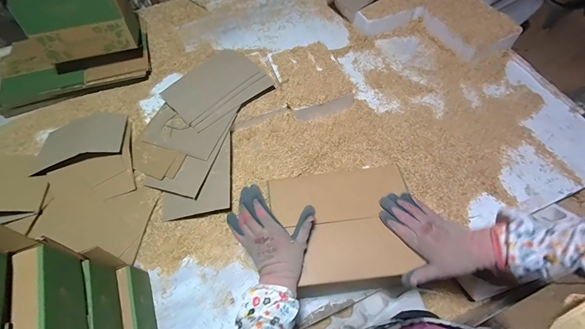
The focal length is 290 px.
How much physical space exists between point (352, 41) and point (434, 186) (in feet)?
1.911

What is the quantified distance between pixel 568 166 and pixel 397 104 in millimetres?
445

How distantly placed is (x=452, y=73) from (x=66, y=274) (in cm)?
105.9

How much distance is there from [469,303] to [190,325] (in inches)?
24.70

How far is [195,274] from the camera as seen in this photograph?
626mm

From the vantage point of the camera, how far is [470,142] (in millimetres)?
788

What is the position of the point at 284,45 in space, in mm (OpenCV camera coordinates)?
(-27, -418, 1031)

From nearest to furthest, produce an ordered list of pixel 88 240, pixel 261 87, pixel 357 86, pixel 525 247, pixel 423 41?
pixel 525 247 < pixel 88 240 < pixel 261 87 < pixel 357 86 < pixel 423 41

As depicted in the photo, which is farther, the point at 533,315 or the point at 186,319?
the point at 533,315

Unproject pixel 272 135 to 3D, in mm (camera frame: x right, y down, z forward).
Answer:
(-52, -75, 771)

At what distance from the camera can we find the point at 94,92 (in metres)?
0.879

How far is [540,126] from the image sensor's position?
814 mm

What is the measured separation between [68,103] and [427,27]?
1.186 m

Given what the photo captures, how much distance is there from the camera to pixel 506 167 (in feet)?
2.449

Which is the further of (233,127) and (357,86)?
(357,86)

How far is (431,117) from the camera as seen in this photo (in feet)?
2.726

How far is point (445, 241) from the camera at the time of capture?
43.9 cm

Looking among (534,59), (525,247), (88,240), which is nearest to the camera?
(525,247)

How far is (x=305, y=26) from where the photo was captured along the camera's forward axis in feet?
3.508

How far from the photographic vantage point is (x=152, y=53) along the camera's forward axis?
94.0 centimetres

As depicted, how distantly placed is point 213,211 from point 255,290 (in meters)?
0.296

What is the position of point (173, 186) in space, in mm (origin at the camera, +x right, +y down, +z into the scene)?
(-278, 52, 687)

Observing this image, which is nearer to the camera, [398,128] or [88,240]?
[88,240]
